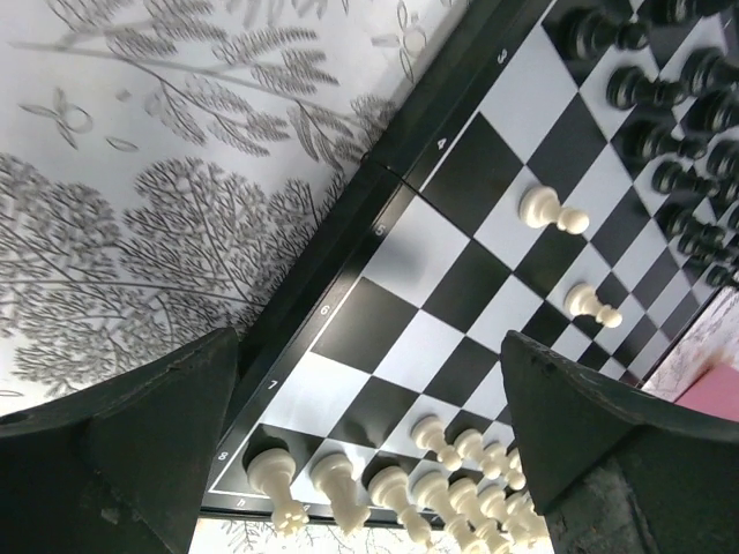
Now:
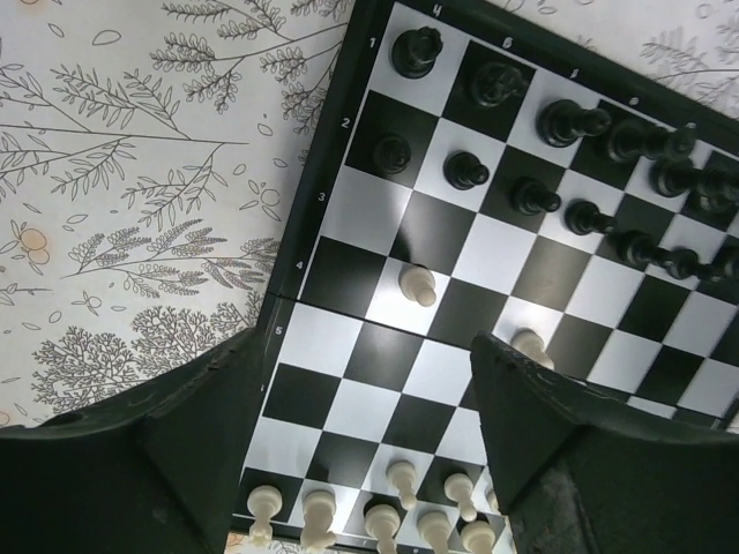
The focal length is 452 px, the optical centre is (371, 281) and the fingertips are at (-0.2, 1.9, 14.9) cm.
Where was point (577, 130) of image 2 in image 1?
out of view
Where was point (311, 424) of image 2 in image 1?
[362, 366]
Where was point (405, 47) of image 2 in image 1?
out of view
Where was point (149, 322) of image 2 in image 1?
[170, 184]
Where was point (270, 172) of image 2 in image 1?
[429, 2]
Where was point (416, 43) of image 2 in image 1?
out of view
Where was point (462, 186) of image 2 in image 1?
[615, 105]
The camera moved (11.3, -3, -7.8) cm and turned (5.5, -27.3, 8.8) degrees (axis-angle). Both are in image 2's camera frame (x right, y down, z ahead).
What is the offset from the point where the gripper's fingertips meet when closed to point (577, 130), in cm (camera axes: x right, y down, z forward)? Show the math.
Same point in image 1: out of view, so can't triangulate
Estimated depth ≈ 17.2 cm
Right of the camera ≈ 8.0 cm
Down from the camera ≈ -5.8 cm
Offset = (right, down, depth) − fingertips = (8.0, -5.8, 17.2) − (-0.2, 1.9, 14.9) = (8.2, -7.7, 2.3) cm
Between the fingers? no
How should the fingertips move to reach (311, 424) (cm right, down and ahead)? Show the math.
Same point in image 1: (362, 366)
Lens distortion: small
Without the rotation = (362, 366) rotated by (-5.5, 27.3, -8.8) degrees = (615, 408)
Parallax in x = 615 − 311 = 304 px
Pixels from centre = 615 − 371 = 244 px
Depth = (focal length × move right − pixels from centre × move ahead) / parallax = (452 × 11.3 − 244 × (-7.8)) / 304 = (5107.6 − (-1903.2)) / 304 = 7010.8 / 304 = 23.1 cm
Right of the camera = (x − centre x) × depth / focal length = (311 − 371) × 23.1 / 452 = -3.1 cm
Down from the camera = (y − centre y) × depth / focal length = (424 − 281) × 23.1 / 452 = 7.3 cm
Offset = (right, down, depth) − fingertips = (-3.1, 7.3, 23.1) − (-0.2, 1.9, 14.9) = (-2.9, 5.4, 8.2) cm
Between the fingers? no
